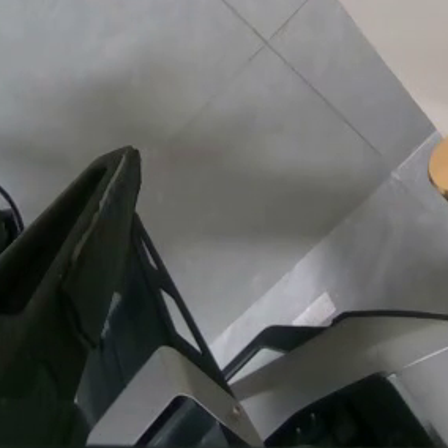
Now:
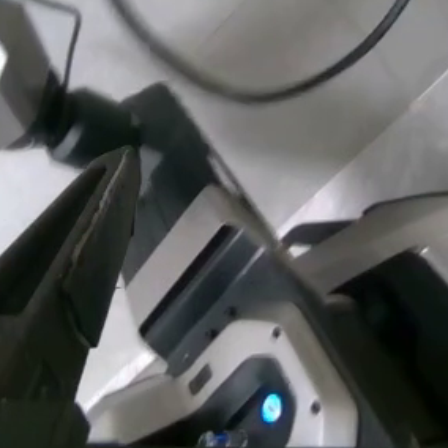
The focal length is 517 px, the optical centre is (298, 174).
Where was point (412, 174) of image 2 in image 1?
[391, 248]
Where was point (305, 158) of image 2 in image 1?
[283, 226]
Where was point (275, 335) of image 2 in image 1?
out of view
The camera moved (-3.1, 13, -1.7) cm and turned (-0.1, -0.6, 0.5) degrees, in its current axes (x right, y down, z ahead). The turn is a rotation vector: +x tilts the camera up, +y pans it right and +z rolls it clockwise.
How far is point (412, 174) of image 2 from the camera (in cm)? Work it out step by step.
Match in image 1: (391, 248)
Lens distortion: small
Without the rotation = (391, 248) rotated by (0.1, 0.6, -0.5) degrees = (397, 246)
Shift in y = 246 − 174 = 72 px
Pixels from centre = 246 − 174 = 72 px
Depth = (focal length × move down − pixels from centre × move ahead) / shift = (517 × 13 − 72 × (-1.7)) / 72 = (6721 − (-122.4)) / 72 = 6843.4 / 72 = 95.0 cm
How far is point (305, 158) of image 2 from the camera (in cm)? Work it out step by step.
Match in image 1: (283, 226)
Lens distortion: small
Without the rotation = (283, 226) rotated by (0.1, 0.6, -0.5) degrees = (289, 225)
Shift in y = 225 − 158 = 67 px
Pixels from centre = 225 − 174 = 51 px
Depth = (focal length × move down − pixels from centre × move ahead) / shift = (517 × 13 − 51 × (-1.7)) / 67 = (6721 − (-86.7)) / 67 = 6807.7 / 67 = 101.6 cm
